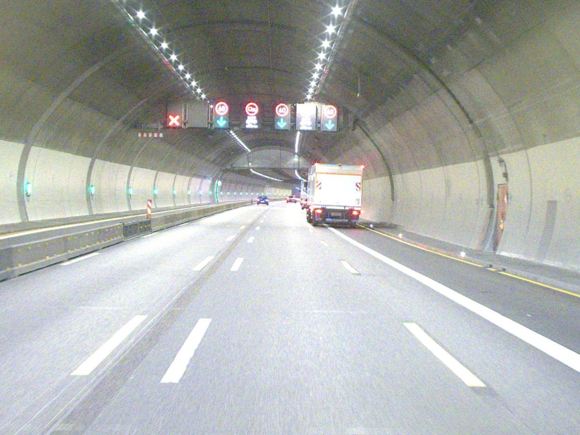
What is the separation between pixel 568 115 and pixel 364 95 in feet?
131

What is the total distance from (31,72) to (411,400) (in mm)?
36799

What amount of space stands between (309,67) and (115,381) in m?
62.4

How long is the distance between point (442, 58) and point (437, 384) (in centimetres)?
3365

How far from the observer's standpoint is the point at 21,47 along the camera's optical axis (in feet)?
138

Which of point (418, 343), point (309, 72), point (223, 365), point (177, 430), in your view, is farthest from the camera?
point (309, 72)

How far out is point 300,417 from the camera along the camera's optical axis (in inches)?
393

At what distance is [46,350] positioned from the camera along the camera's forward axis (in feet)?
46.4

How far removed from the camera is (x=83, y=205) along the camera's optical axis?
69242mm

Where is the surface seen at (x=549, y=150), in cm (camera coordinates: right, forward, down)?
(677, 3777, -174)

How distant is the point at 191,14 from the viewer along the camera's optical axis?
172 ft

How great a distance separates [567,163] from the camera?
117ft

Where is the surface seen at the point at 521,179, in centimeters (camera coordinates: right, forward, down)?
(686, 4301, -113)

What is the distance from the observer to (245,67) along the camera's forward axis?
77.4 metres

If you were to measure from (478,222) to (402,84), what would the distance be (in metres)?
8.73

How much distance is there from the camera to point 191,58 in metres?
66.7

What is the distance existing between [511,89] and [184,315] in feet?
71.9

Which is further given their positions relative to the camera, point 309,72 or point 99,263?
point 309,72

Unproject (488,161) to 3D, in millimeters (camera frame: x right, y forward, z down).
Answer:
(6754, 49246, -1885)

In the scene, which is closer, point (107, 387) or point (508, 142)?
point (107, 387)

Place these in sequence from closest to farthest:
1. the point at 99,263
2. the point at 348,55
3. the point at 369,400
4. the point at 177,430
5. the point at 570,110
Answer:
the point at 177,430, the point at 369,400, the point at 99,263, the point at 570,110, the point at 348,55

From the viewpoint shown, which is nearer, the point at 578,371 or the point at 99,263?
the point at 578,371

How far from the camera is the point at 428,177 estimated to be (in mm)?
71798
